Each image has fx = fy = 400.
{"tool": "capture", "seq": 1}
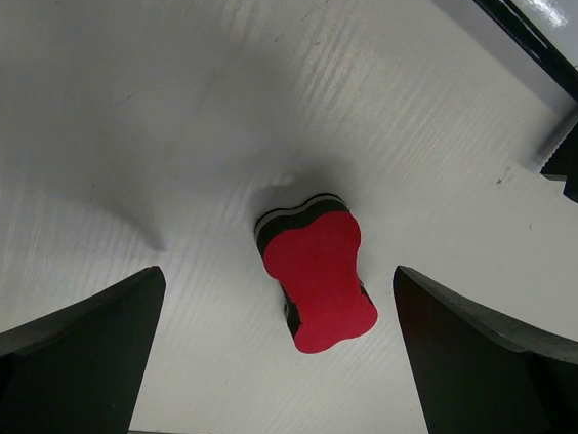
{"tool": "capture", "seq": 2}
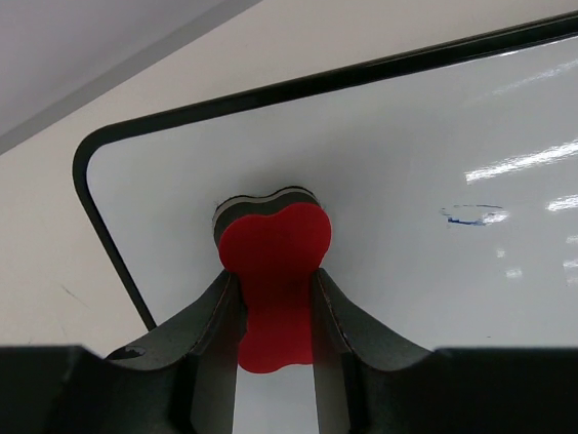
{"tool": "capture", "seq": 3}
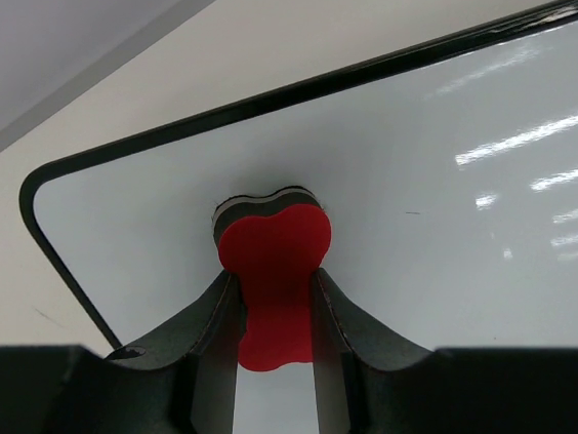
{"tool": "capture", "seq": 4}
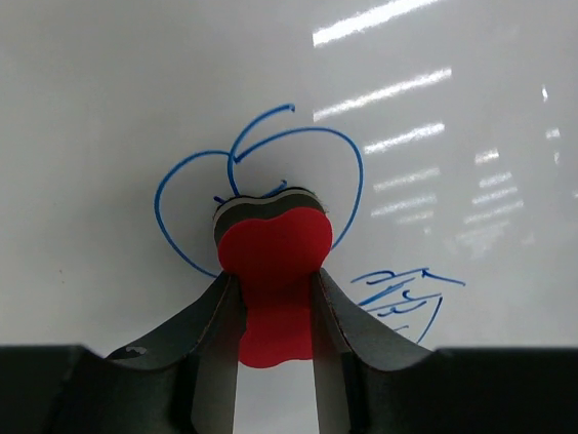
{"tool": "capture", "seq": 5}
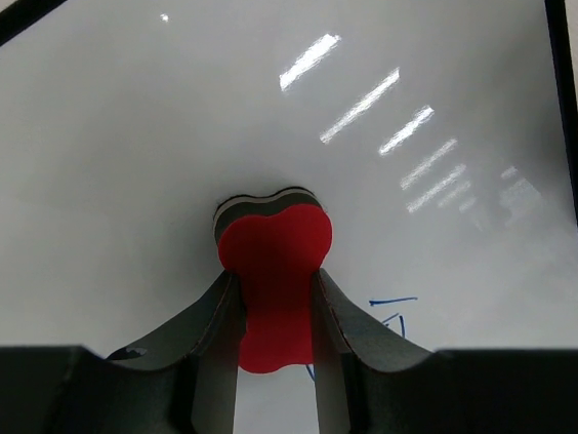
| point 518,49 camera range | 137 millimetres |
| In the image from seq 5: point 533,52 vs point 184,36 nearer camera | Point 184,36 |
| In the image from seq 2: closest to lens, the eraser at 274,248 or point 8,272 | The eraser at 274,248 |
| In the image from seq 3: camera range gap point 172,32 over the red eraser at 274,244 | 227 millimetres |
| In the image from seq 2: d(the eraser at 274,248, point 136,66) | 342 millimetres |
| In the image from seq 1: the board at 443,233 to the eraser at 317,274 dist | 68 millimetres |
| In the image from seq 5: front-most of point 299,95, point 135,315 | Point 299,95 |
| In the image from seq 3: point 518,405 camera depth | 31 millimetres |
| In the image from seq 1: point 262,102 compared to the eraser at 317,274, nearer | Point 262,102 |
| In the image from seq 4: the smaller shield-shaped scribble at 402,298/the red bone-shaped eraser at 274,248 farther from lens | The smaller shield-shaped scribble |
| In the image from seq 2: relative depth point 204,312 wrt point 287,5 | -251 millimetres |
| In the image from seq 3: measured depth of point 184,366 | 63 millimetres |
